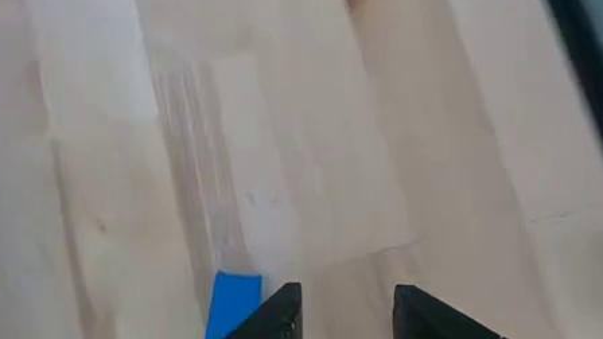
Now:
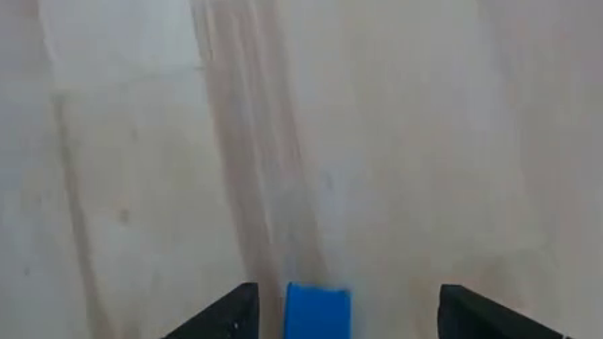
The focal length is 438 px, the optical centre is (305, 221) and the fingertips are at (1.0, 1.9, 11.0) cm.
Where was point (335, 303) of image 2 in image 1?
[252, 285]
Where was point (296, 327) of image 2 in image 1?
[220, 303]
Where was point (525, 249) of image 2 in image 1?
[401, 242]
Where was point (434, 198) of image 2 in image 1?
[331, 207]
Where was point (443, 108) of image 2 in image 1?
[339, 143]
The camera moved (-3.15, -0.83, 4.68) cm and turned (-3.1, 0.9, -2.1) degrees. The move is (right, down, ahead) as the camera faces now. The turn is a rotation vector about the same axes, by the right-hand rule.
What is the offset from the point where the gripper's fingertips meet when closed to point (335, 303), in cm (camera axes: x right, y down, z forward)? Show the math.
Same point in image 1: (252, 285)
Lens distortion: small
With the camera's turn undone = (252, 285) rotated by (3.1, -0.9, 2.1) degrees = (243, 259)
Parallax in x = 243 - 335 = -92 px
Pixels from centre = 243 - 305 = -62 px
Depth = (focal length * move right - pixels from centre * move ahead) / parallax = (438 * (-3.15) - (-62) * 4.68) / (-92) = (-1379.7 - (-290.16)) / (-92) = -1089.54 / (-92) = 11.8 cm
Right of the camera = (x - centre x) * depth / focal length = (335 - 305) * 11.8 / 438 = 0.8 cm
Down from the camera = (y - centre y) * depth / focal length = (303 - 221) * 11.8 / 438 = 2.2 cm
From the fingertips = (right, down, depth) - fingertips = (0.8, 2.2, 11.8) - (1.0, 1.9, 11.0) = (-0.2, 0.3, 0.8) cm
Between the fingers? maybe
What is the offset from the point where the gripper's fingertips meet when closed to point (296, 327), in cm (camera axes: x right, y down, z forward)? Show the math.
Same point in image 1: (220, 303)
Lens distortion: small
With the camera's turn undone = (220, 303) rotated by (3.1, -0.9, 2.1) degrees = (211, 276)
Parallax in x = 211 - 296 = -85 px
Pixels from centre = 211 - 305 = -94 px
Depth = (focal length * move right - pixels from centre * move ahead) / parallax = (438 * (-3.15) - (-94) * 4.68) / (-85) = (-1379.7 - (-439.92)) / (-85) = -939.78 / (-85) = 11.1 cm
Right of the camera = (x - centre x) * depth / focal length = (296 - 305) * 11.1 / 438 = -0.2 cm
Down from the camera = (y - centre y) * depth / focal length = (327 - 221) * 11.1 / 438 = 2.7 cm
From the fingertips = (right, down, depth) - fingertips = (-0.2, 2.7, 11.1) - (1.0, 1.9, 11.0) = (-1.2, 0.8, 0.1) cm
Between the fingers? yes
